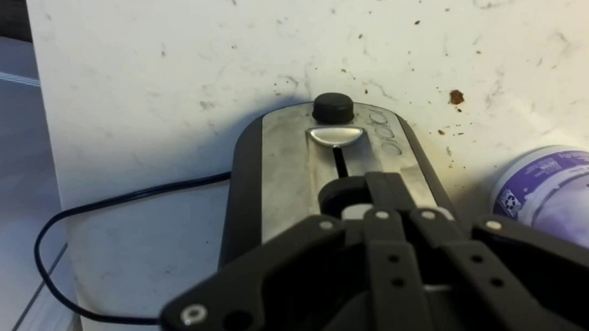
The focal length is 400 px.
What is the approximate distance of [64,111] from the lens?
0.31m

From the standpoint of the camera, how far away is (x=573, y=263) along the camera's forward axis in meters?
0.10

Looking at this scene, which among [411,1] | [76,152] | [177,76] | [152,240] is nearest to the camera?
[411,1]

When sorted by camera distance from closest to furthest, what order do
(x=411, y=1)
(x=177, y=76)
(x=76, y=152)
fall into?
(x=411, y=1), (x=177, y=76), (x=76, y=152)

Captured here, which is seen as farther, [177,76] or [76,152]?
[76,152]

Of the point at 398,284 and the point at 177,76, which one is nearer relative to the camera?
the point at 398,284

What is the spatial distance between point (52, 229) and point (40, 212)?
4.6 centimetres

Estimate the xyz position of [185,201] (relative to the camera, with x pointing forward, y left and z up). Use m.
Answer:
(0.365, 0.099, -0.033)

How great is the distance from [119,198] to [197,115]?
0.11 m

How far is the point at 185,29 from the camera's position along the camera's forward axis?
28.2 cm

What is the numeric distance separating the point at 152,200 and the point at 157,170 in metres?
0.04

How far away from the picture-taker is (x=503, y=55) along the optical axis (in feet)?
0.98

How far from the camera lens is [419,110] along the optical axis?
1.058ft

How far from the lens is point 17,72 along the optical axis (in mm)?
1001

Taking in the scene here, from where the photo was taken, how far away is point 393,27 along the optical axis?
285 millimetres

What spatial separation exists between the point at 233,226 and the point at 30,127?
2.622 feet

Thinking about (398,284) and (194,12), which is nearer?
(398,284)

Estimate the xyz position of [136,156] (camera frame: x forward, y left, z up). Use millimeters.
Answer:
(338, 131, 7)

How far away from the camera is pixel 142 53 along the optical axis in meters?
0.29

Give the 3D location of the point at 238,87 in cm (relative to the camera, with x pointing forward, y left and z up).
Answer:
(30.7, 4.2, 6.0)

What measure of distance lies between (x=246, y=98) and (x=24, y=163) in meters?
0.63

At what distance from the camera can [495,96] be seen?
1.042 feet

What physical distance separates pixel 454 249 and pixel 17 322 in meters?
0.58
